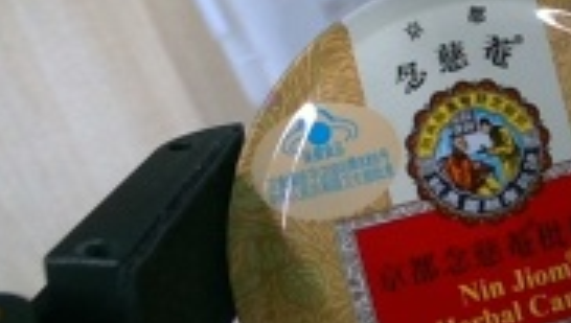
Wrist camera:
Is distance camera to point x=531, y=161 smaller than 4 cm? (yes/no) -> No
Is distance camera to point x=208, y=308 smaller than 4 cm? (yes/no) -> No
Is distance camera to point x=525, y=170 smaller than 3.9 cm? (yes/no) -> No
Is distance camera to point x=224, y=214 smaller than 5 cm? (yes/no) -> No
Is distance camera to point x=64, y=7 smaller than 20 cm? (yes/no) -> No
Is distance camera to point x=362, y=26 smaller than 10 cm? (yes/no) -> Yes
